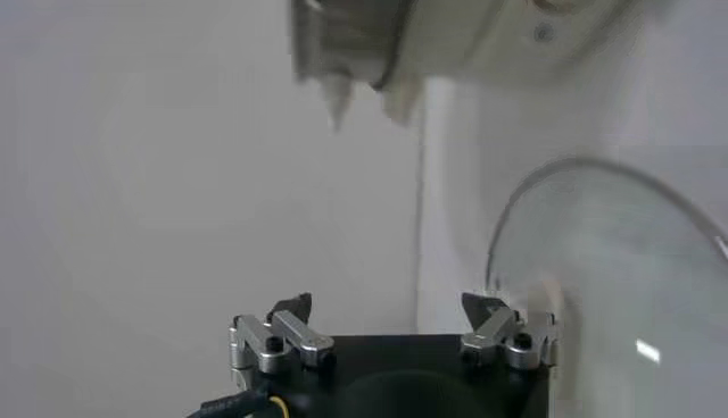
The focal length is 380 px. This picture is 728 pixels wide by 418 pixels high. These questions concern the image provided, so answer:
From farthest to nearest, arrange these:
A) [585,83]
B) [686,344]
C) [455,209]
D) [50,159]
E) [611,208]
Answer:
[50,159] > [455,209] > [585,83] > [611,208] > [686,344]

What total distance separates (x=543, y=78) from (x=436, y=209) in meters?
0.324

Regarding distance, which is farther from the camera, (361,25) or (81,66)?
(81,66)

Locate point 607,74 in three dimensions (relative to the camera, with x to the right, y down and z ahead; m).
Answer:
(0.180, -0.104, 0.275)

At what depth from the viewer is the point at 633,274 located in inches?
9.90

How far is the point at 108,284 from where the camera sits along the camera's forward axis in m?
0.670

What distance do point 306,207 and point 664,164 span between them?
21.73 inches

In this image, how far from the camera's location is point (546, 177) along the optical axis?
0.347 meters

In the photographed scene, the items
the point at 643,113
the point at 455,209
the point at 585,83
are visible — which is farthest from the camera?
the point at 455,209

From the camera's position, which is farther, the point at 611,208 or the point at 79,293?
the point at 79,293

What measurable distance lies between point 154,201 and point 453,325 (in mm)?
545

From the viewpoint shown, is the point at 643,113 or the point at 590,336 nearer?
the point at 643,113

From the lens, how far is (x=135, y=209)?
0.654 m

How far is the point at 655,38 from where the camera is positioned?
239 mm

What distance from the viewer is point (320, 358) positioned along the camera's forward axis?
157 millimetres

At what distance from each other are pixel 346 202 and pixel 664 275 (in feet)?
1.738

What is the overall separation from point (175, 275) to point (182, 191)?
15.6 cm

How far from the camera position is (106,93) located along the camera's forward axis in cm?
61.5

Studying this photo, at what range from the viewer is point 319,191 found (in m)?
0.696

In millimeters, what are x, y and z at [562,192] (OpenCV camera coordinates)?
(172, -20, 324)

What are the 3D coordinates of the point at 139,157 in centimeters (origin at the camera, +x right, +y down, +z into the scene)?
(-38.6, -9.9, 64.0)

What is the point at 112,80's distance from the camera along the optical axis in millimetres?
612

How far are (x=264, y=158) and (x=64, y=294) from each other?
431 mm
